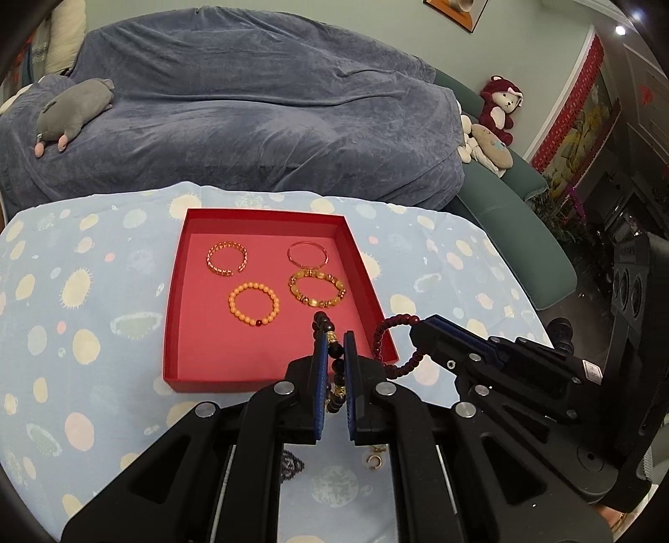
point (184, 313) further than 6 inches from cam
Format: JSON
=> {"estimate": true}
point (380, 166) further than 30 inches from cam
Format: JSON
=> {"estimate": true}
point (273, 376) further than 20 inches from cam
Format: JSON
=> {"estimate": false}
